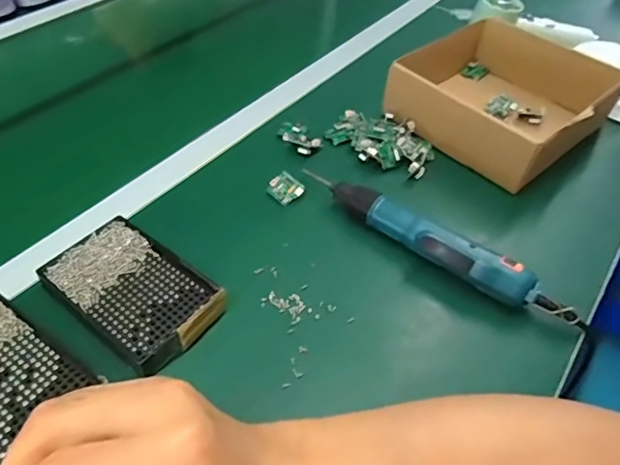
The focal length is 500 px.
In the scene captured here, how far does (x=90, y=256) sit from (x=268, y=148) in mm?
241

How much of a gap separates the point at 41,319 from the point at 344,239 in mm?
267

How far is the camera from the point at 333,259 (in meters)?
0.463

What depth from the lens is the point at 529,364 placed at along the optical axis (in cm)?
43.5

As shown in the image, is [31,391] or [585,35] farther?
[585,35]

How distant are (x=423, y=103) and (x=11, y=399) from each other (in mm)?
483

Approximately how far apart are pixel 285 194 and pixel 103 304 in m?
0.208

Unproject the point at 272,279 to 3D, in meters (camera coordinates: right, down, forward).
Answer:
(-0.034, 0.042, 0.449)

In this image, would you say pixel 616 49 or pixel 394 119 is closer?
pixel 394 119

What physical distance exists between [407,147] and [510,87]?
0.813 feet

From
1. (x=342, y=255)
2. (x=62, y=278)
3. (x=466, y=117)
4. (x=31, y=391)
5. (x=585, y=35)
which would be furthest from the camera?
(x=585, y=35)

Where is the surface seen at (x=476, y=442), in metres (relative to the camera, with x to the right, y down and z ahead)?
(0.091, 0.115, 0.280)

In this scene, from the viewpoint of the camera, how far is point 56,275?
40.9cm

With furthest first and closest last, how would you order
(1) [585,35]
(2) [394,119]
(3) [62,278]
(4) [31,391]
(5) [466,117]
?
(1) [585,35], (2) [394,119], (5) [466,117], (3) [62,278], (4) [31,391]

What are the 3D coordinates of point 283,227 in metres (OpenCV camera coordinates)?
(-0.026, -0.005, 0.493)

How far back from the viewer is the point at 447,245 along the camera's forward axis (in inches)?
17.32

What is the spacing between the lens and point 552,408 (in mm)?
313

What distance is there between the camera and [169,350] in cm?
37.7

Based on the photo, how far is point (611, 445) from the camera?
30.0cm

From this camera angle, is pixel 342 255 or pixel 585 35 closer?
pixel 342 255

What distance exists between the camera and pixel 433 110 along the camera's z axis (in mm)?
563

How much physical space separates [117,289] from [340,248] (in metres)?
0.200

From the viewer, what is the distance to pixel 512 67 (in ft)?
2.269
